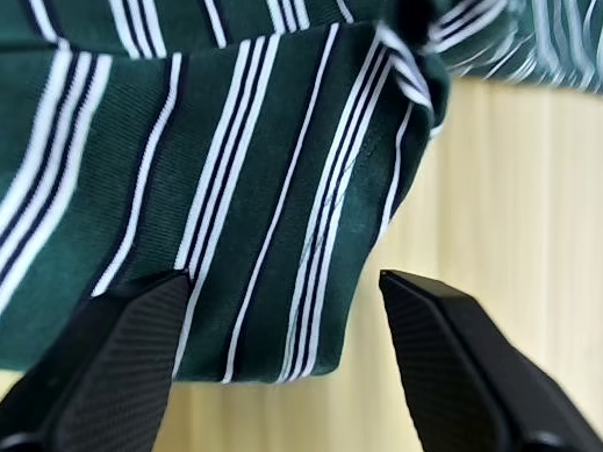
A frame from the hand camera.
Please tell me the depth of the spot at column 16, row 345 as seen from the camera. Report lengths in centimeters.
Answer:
8.0 centimeters.
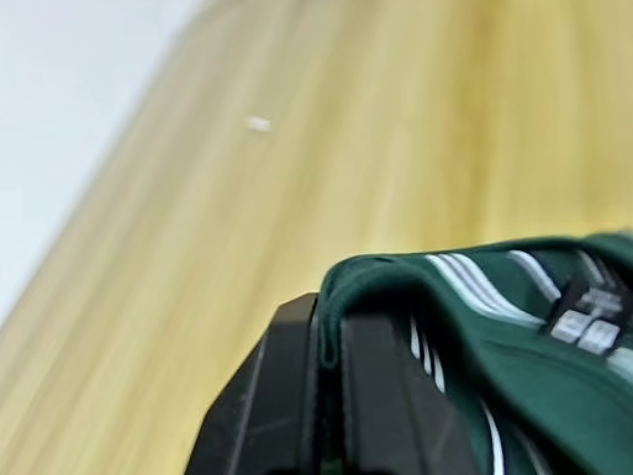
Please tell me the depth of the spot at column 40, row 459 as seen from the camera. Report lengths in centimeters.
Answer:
37.7 centimeters.
